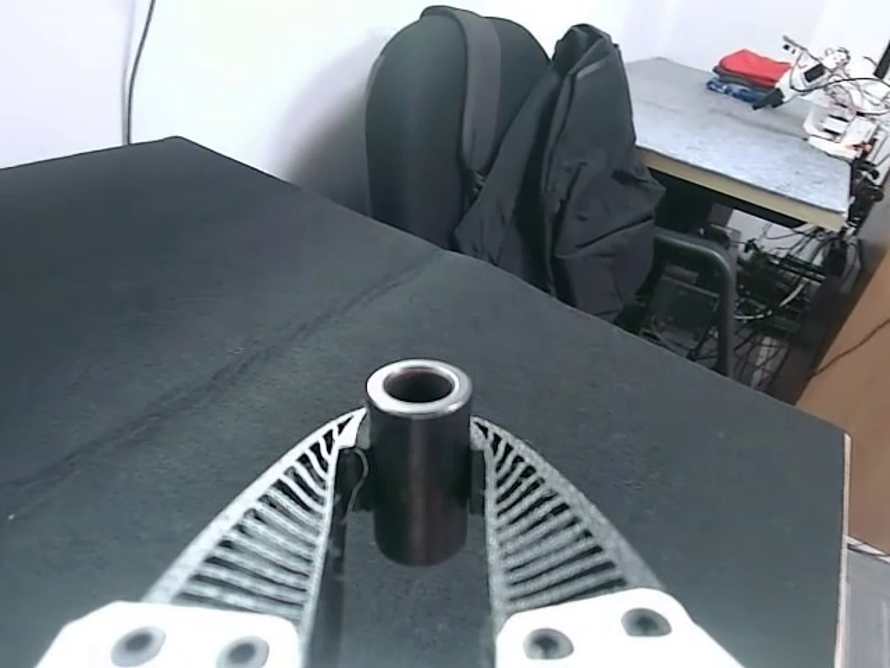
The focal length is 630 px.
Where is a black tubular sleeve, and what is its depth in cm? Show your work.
Location: (417, 480)
Edges: (419, 359), (419, 565)
Span in the image = 565 - 359 = 206 px
Actual span ≈ 4.2 cm
Depth = focal length * actual span / span in the image = 630 * 4.2 / 206 = 12.8 cm
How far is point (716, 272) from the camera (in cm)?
93.3
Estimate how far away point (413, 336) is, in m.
0.421
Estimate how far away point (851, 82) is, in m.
1.035
